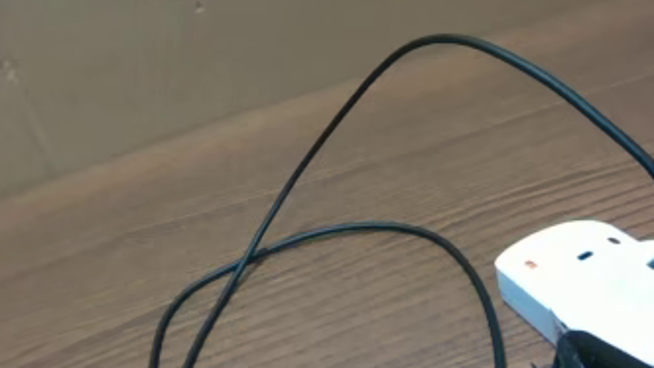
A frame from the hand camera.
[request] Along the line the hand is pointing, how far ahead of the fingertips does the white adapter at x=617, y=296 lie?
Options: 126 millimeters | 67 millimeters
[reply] 126 millimeters
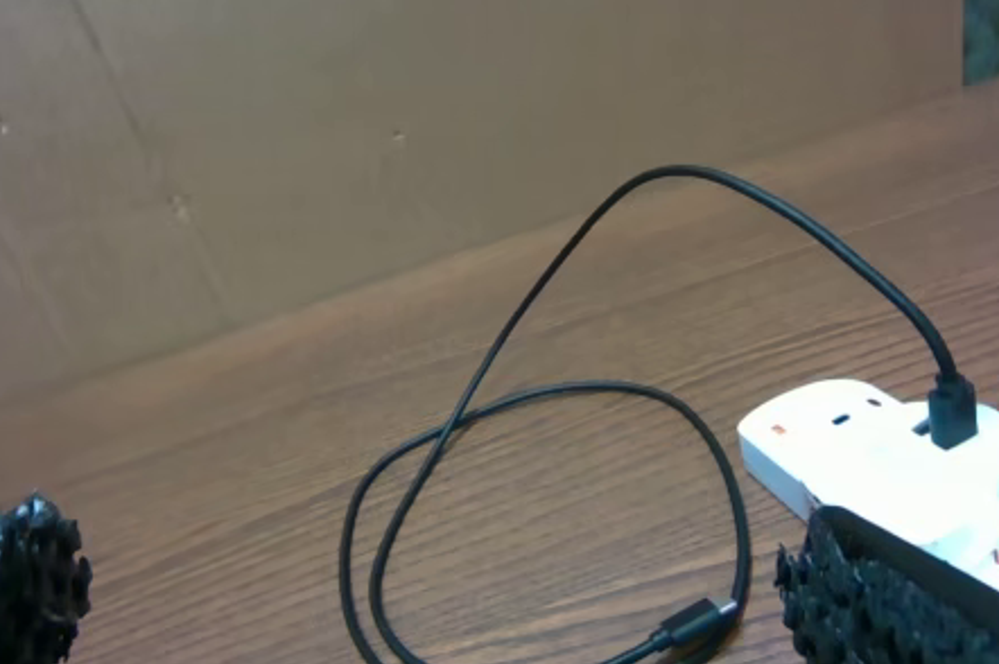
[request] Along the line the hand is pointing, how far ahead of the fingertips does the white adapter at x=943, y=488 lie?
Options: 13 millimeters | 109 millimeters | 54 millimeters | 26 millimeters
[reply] 109 millimeters
